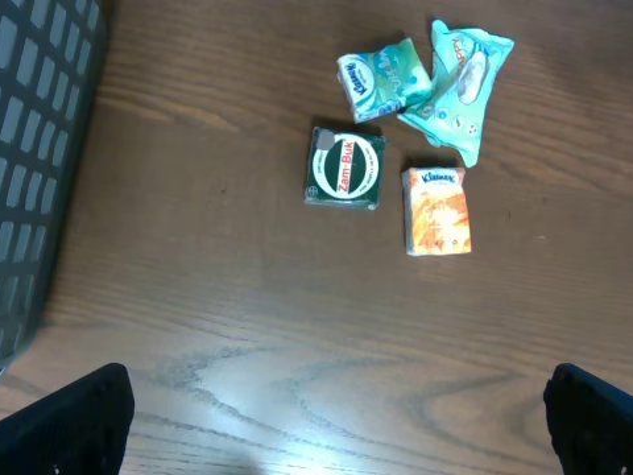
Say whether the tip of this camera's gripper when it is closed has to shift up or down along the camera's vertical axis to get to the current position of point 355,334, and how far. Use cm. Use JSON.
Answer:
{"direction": "down", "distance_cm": 5.1}

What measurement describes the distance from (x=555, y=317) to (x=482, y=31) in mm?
270

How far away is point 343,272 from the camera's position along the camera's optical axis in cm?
37.8

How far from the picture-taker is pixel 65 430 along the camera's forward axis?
0.248 feet

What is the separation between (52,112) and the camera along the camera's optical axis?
301mm

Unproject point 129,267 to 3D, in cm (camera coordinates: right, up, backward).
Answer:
(-15.8, -2.5, -37.0)

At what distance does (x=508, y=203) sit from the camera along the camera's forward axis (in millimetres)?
389

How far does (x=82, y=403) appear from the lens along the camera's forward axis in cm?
8.0

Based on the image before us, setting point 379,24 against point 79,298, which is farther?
point 379,24

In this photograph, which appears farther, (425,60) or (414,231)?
(425,60)

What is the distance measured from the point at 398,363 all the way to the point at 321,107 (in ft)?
0.784

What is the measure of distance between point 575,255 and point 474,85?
18.5cm

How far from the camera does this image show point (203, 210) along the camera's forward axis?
1.234 feet

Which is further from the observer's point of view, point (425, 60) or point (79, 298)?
point (425, 60)

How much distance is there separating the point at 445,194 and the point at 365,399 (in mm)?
189

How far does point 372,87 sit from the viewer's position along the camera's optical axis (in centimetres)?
35.3

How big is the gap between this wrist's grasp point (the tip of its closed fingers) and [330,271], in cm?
28.3

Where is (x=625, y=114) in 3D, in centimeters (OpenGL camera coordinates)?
(30.2, 12.1, -40.1)

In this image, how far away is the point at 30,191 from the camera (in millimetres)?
296

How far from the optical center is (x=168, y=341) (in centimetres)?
36.8

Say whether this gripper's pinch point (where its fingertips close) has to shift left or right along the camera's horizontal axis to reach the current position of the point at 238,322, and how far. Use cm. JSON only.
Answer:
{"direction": "left", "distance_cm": 7.0}

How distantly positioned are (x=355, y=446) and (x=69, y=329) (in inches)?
10.32

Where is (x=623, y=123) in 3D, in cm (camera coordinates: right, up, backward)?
(29.9, 11.1, -40.0)

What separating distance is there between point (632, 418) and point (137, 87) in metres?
0.409

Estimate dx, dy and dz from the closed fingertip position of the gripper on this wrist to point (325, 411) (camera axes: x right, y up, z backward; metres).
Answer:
(0.004, -0.116, -0.274)
